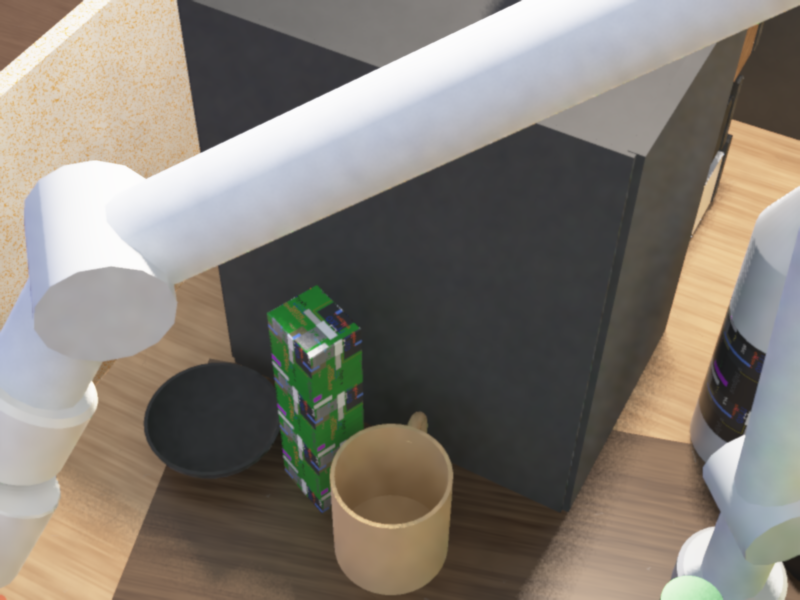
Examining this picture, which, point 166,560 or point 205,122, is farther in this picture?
point 166,560

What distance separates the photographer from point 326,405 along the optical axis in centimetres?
84.5

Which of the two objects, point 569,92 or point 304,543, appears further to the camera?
point 304,543

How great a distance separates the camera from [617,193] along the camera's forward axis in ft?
2.258

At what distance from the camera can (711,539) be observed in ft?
2.784

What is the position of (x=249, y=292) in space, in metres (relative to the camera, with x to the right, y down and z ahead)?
(-0.119, -0.006, 0.955)

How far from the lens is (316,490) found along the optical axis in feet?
3.036

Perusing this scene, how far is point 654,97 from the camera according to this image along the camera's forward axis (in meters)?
0.698

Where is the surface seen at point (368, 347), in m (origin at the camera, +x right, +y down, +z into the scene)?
(-0.024, 0.036, 0.923)

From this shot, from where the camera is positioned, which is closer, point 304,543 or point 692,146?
point 692,146

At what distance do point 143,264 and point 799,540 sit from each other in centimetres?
49.3

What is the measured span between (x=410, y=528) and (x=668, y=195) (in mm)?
285

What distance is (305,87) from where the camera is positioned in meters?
0.759

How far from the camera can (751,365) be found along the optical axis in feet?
2.862

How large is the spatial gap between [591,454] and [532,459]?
5.4cm

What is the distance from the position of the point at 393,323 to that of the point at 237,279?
14.4 cm

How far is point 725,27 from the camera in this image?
1.512 feet
